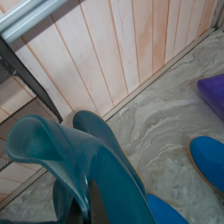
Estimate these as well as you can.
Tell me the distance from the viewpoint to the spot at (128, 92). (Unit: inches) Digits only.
20.9
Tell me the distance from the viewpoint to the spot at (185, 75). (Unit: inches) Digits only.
20.4
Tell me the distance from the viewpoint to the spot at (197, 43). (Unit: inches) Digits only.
23.9
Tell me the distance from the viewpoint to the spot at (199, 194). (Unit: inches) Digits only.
13.1
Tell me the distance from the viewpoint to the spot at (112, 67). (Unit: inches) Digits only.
16.2
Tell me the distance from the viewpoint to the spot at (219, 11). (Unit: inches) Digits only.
23.8
